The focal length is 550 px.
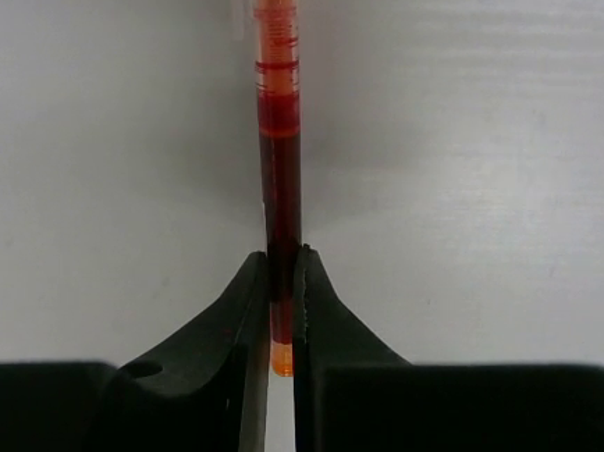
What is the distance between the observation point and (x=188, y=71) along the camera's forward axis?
0.467ft

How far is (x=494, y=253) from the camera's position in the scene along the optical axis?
0.547ft

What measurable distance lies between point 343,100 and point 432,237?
5.1cm

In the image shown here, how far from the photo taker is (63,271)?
7.24 inches

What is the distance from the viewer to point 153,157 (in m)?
0.158

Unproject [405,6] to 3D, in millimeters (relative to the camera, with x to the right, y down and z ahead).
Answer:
(25, -53, 129)

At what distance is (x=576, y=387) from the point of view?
0.033 metres

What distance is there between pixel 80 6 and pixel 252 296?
87mm

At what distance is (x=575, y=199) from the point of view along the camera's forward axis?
0.155 meters

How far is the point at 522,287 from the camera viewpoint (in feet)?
0.568

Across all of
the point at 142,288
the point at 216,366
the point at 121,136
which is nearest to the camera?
the point at 216,366

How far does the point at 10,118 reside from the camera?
0.154 metres

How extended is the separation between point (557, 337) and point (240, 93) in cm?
13.0

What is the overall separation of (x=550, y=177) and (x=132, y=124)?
0.117 m

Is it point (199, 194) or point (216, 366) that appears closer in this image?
point (216, 366)

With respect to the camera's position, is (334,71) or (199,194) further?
(199,194)

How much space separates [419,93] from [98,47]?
0.085 m

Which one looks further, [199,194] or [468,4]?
[199,194]

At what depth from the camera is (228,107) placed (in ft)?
0.483

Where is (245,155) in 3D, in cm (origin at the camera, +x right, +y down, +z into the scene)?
(-1.6, -2.0, 15.5)

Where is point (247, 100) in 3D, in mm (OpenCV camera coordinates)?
(-15, -34, 146)

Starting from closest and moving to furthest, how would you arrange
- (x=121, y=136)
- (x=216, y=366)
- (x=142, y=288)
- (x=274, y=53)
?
1. (x=216, y=366)
2. (x=274, y=53)
3. (x=121, y=136)
4. (x=142, y=288)
